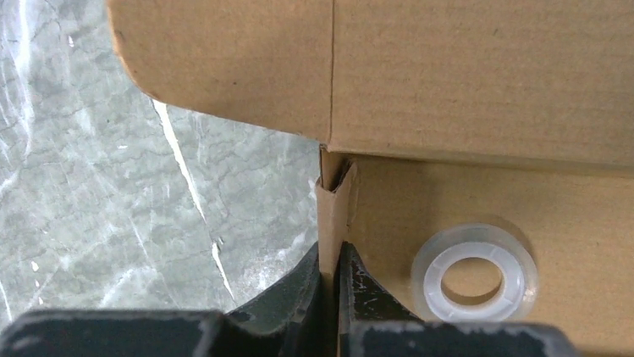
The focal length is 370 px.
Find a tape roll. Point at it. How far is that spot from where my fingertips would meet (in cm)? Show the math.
Where the fingertips would meet: at (335, 248), depth ≈ 14.9 cm
Tape roll: at (479, 241), depth ≈ 14.6 cm
Ahead = object depth - fingertip depth = 14.6 - 14.9 = -0.3 cm
Right of the fingertips ≈ 5.8 cm
Down from the fingertips ≈ -0.3 cm
Total distance = √(ahead² + right² + down²) = √((-0.3)² + 5.8² + (-0.3)²) = 5.8 cm
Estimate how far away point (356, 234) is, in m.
0.15
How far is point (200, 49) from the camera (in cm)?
7.2
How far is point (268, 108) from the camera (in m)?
0.07
